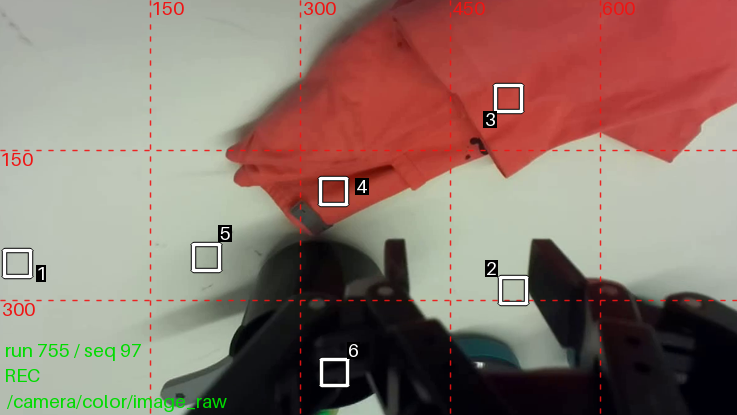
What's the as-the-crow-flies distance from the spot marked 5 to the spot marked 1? approx. 14 cm
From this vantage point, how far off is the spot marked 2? approx. 41 cm
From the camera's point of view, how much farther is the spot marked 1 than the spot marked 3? approx. 7 cm
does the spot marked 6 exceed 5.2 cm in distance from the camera yep
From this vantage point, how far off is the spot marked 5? approx. 37 cm
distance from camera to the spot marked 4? approx. 33 cm
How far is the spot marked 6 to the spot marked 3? approx. 23 cm
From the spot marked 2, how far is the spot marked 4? approx. 20 cm
